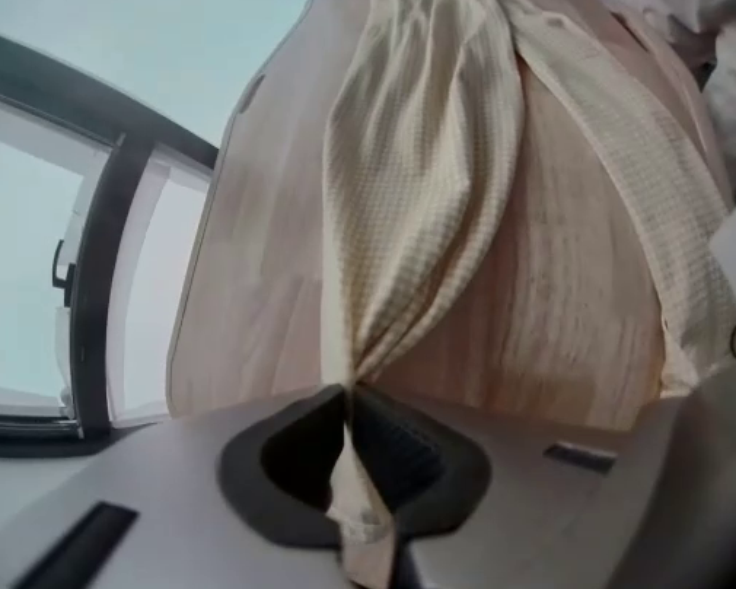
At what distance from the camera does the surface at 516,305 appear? 13.8 cm
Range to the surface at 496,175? 13.9 cm
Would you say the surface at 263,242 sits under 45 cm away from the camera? yes
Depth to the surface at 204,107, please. 48.9 cm
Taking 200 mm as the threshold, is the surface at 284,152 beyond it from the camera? yes
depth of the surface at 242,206 26.8 cm
